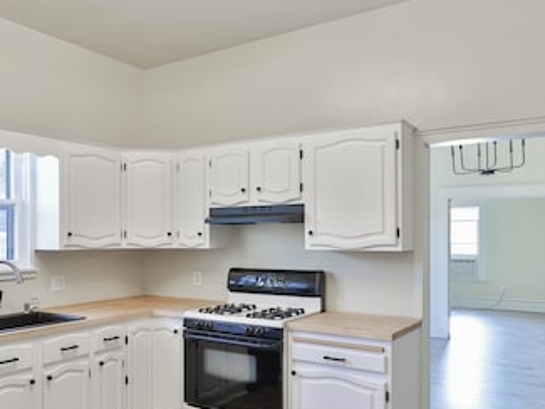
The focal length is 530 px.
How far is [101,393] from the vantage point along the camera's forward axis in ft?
10.7

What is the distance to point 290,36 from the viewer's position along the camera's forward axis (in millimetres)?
4075

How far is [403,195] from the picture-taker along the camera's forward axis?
3327mm

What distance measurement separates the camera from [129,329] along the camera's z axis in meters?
3.52

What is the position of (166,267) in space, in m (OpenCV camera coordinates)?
(-0.91, 0.54, 4.47)

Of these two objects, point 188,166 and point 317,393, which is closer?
point 317,393

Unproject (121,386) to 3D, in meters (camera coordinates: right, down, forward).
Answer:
(-1.01, 1.23, 3.41)

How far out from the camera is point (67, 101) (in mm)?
3971

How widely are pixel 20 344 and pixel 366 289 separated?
221 cm

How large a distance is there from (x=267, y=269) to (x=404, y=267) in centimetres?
96

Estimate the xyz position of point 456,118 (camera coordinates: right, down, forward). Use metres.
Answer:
(1.08, -0.51, 3.52)

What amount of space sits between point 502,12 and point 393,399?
2.29 meters

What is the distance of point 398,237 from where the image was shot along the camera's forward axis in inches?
130

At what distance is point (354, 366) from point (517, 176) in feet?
20.9

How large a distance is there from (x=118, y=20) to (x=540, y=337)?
7250 mm

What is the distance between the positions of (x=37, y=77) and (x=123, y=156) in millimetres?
833

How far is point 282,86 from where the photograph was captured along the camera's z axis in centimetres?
410

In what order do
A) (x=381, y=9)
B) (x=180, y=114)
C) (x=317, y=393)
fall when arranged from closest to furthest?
1. (x=317, y=393)
2. (x=381, y=9)
3. (x=180, y=114)

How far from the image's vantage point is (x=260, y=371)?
3.28 meters

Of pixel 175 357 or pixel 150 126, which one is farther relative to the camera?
pixel 150 126

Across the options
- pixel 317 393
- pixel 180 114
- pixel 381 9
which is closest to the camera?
pixel 317 393

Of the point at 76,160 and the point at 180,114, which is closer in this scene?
the point at 76,160

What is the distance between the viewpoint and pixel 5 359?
2632 millimetres
